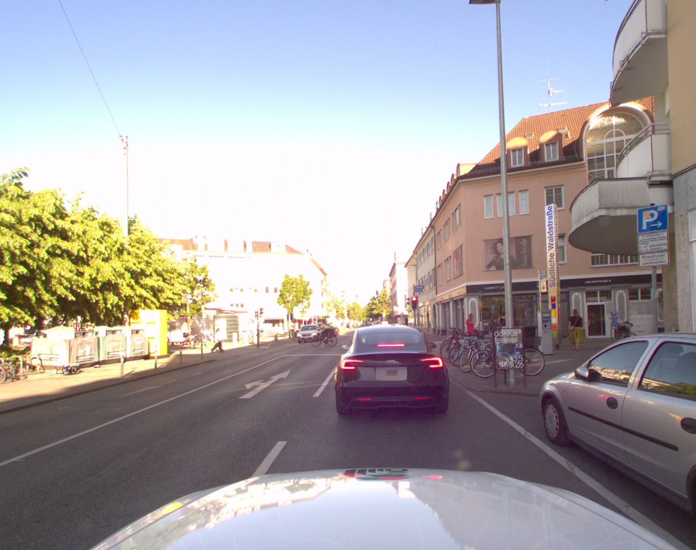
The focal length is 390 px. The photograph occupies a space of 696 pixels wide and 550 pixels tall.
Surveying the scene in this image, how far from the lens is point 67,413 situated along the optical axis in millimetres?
7766

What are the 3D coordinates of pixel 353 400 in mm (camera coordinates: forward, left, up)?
(5717, -96, -1851)

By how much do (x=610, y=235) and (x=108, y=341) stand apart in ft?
61.0

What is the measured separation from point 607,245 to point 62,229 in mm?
19664

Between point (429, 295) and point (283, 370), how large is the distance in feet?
111

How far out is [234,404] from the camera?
7470 millimetres

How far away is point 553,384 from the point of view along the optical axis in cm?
446

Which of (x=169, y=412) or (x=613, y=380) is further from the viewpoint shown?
(x=169, y=412)

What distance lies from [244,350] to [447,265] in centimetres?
1836

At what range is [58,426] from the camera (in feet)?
21.6

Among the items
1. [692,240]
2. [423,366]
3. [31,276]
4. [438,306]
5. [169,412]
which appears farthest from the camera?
[438,306]

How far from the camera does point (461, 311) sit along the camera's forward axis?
2951 centimetres

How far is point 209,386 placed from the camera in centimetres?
1031

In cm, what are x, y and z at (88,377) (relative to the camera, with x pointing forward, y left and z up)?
(1348, 869, -343)

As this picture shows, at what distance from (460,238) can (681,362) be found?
89.1ft

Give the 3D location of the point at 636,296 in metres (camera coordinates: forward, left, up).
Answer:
(26.55, -20.37, -1.50)

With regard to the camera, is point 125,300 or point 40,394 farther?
point 125,300

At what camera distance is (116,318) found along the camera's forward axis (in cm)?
2031

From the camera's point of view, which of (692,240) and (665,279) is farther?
(665,279)

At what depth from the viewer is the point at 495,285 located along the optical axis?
26073 millimetres

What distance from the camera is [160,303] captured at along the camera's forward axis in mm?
22110

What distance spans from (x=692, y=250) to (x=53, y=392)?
15526 millimetres

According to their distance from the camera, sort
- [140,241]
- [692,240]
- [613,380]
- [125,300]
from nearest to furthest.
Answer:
[613,380], [692,240], [125,300], [140,241]
